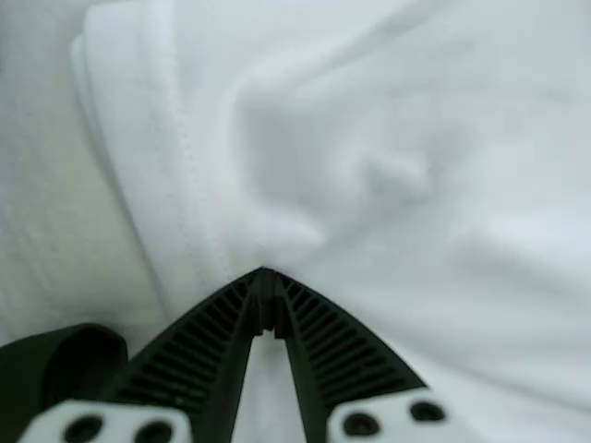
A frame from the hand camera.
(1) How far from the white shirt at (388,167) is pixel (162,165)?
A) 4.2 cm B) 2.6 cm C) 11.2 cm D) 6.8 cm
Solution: D
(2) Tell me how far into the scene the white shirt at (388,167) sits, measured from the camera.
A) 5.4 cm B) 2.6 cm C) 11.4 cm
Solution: C
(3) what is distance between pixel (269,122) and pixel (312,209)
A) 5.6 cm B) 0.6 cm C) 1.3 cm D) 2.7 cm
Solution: D
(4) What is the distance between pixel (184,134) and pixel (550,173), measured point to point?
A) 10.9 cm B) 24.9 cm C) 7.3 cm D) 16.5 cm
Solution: A
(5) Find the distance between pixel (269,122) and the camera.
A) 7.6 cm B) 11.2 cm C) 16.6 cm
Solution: B
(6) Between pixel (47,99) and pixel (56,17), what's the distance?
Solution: 2.1 cm
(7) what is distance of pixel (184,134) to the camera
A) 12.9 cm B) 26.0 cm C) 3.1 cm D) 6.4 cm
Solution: A
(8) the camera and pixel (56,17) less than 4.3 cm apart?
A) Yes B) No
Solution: B
